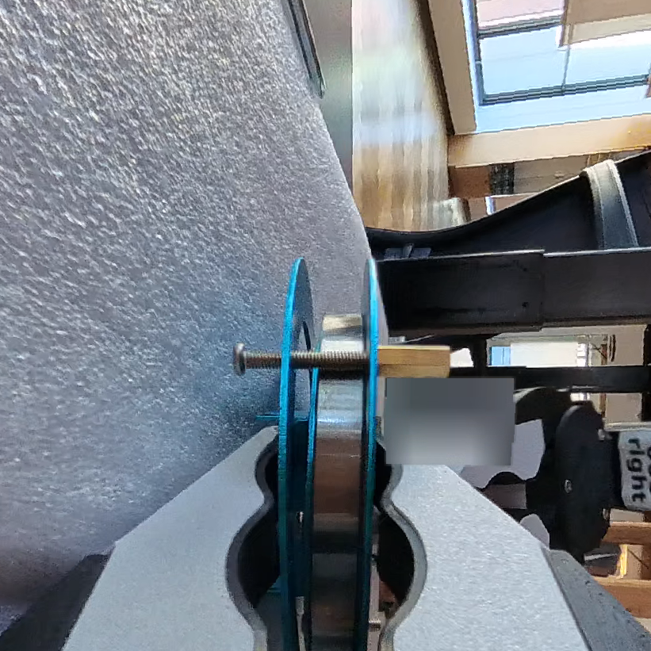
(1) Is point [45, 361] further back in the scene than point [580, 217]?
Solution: no
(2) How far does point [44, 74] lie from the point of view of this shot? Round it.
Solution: About 4 in from the camera.
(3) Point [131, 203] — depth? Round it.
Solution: 5 in from the camera.
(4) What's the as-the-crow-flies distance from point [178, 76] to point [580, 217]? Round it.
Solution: roughly 44 in
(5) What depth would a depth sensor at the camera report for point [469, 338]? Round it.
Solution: Depth: 36 in.
